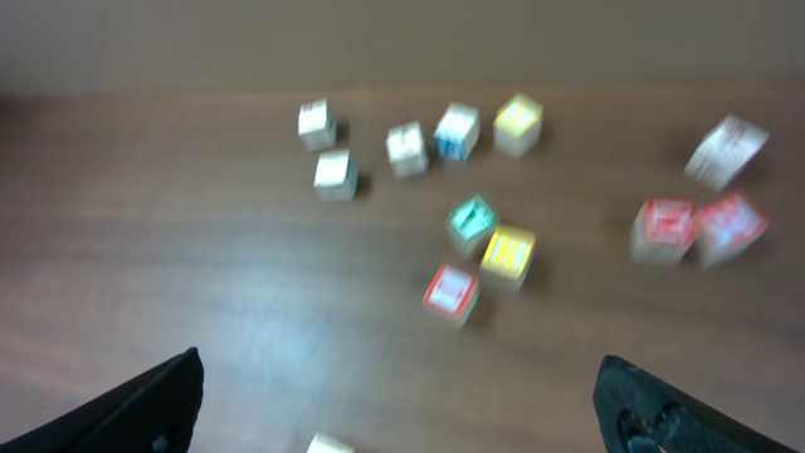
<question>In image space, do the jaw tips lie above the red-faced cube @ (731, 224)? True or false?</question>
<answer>False.</answer>
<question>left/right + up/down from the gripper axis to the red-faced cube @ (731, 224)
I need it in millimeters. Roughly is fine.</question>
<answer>226mm right, 42mm down.</answer>
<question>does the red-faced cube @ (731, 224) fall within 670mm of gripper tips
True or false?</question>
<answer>True.</answer>
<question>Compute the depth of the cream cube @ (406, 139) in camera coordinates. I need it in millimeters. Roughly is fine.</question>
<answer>378mm.</answer>
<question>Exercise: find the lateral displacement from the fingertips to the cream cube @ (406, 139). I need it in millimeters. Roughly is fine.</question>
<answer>6mm right.</answer>
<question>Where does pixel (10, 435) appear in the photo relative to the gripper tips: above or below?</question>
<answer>Below.</answer>
